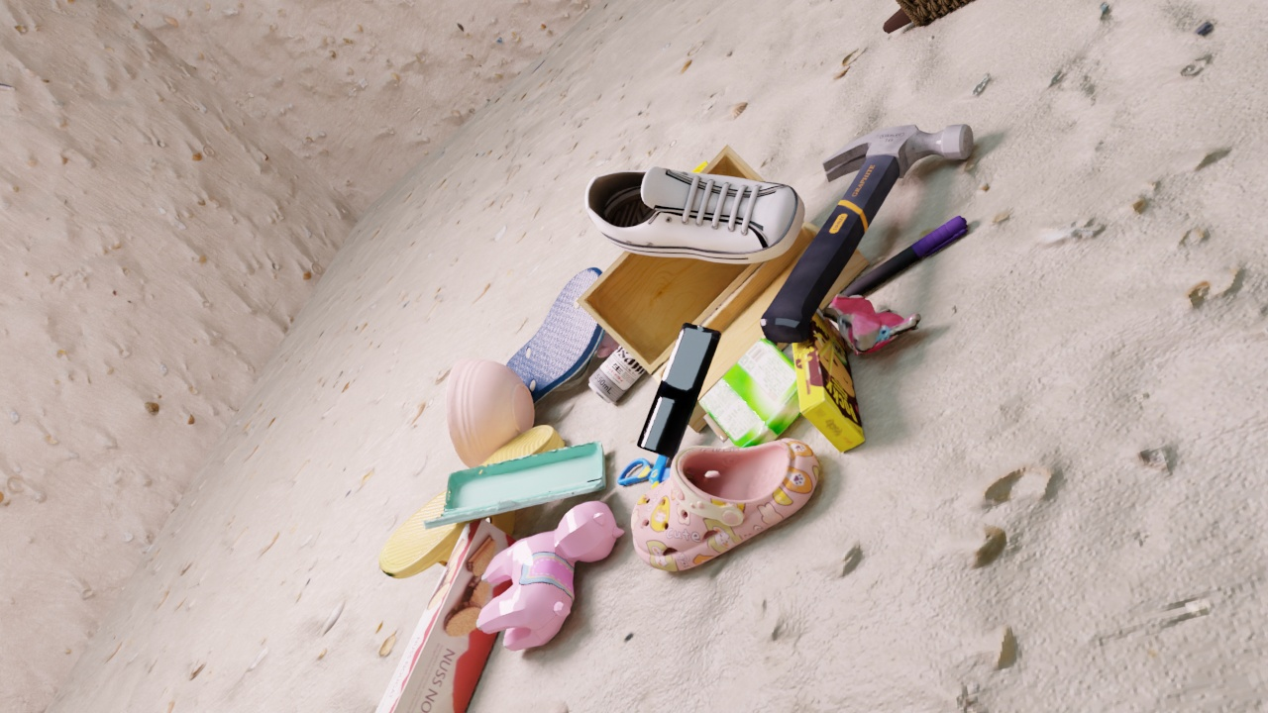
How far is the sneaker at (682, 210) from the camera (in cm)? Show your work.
Edges: (585, 203), (801, 228)
Actual size across the view ~ 22.8 cm
Size in pixels = sqrt((801 - 585)**2 + (228 - 203)**2) = 217 px
Focal length ~ 910 px
Depth = focal length * actual size / size in pixels = 910 * 22.8 / 217 = 95.6 cm
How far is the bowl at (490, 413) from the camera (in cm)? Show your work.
Edges: (478, 360), (478, 466)
Actual size across the view ~ 13.9 cm
Size in pixels = 466 - 360 = 106 px
Depth = focal length * actual size / size in pixels = 910 * 13.9 / 106 = 119.3 cm
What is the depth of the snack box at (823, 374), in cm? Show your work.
Edges: (815, 314), (844, 453)
Actual size across the view ~ 12.6 cm
Size in pixels = sqrt((844 - 815)**2 + (453 - 314)**2) = 142 px
Depth = focal length * actual size / size in pixels = 910 * 12.6 / 142 = 80.7 cm
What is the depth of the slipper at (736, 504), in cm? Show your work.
Edges: (633, 544), (810, 448)
Actual size across the view ~ 17.8 cm
Size in pixels = sqrt((810 - 633)**2 + (544 - 448)**2) = 201 px
Depth = focal length * actual size / size in pixels = 910 * 17.8 / 201 = 80.6 cm
